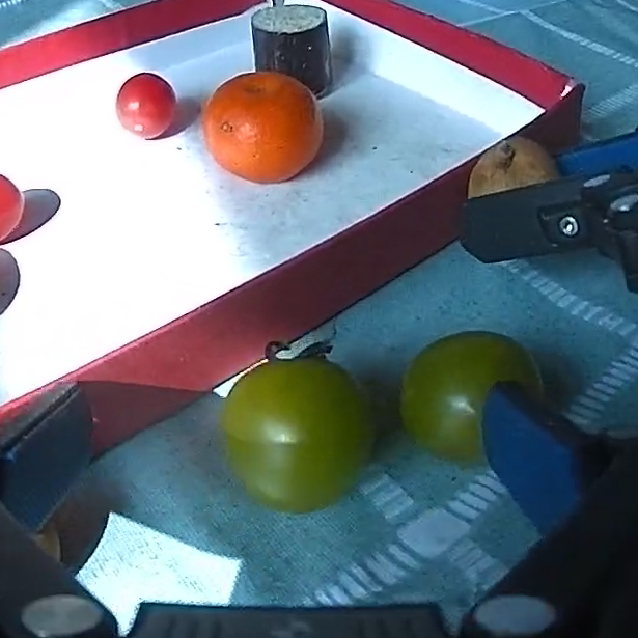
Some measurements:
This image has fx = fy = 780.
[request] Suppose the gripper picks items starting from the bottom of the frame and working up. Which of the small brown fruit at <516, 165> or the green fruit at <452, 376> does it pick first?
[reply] the green fruit
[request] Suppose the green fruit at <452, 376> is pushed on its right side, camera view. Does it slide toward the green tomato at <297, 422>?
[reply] yes
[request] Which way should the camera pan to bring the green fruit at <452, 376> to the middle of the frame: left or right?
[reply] right
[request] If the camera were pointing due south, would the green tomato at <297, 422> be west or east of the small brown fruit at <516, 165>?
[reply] east
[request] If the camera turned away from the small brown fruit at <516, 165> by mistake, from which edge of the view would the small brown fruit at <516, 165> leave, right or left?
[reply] right
